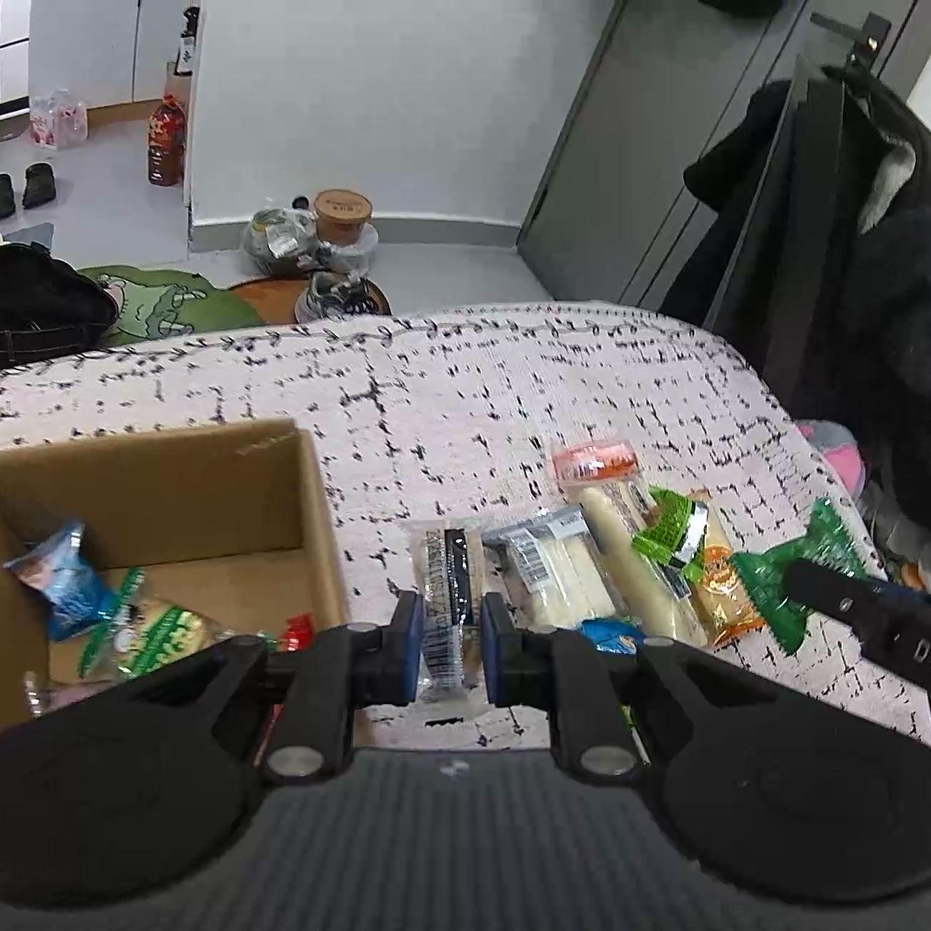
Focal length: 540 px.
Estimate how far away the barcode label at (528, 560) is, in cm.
28.3
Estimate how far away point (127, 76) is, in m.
1.363
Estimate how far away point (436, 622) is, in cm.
13.7
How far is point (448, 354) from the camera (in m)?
0.377
